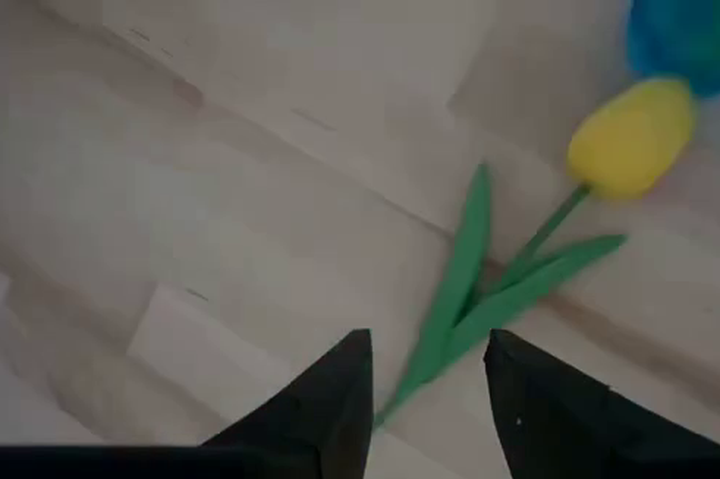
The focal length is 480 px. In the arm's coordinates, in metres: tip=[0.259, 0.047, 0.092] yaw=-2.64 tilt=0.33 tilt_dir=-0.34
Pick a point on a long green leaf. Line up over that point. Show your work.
Long green leaf: pixel (469, 243)
Going straight down, the gripper lands at: (465, 283)
Error right in the picture ≈ 0.001 m
Error up in the picture ≈ 0.017 m
Picture right, in the arm's axes = (cos(yaw), sin(yaw)) = (cos(-2.64), sin(-2.64)) = (-0.877, -0.481)
Picture up, in the arm's axes = (-sin(yaw), cos(yaw)) = (0.481, -0.877)
Move = error right × picture right + error up × picture up = 0.001 × (-0.877, -0.481) + 0.017 × (0.481, -0.877) = (0.007, -0.015) m
New position = tip + move = (0.259, 0.047) + (0.007, -0.015) = (0.266, 0.032) m
Distance to move = √(0.007² + (-0.015)²) = 0.017 m
Lined up before moving (within 0.02 m)? 0.017 < 0.02, so yes
